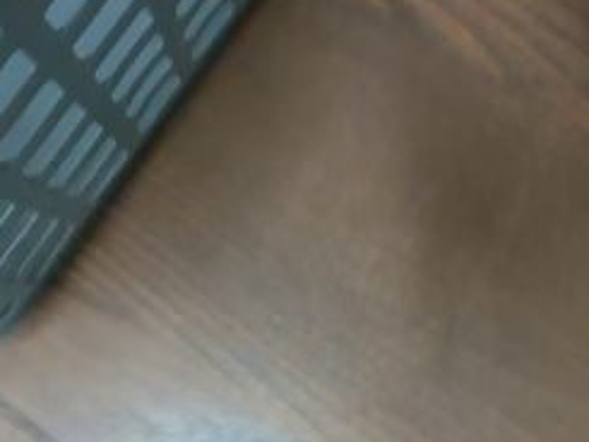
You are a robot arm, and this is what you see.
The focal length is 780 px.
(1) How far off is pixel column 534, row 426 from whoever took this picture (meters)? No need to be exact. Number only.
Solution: 0.33
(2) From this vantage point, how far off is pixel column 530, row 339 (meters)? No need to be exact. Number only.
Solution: 0.33
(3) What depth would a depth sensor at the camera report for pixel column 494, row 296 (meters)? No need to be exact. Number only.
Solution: 0.34
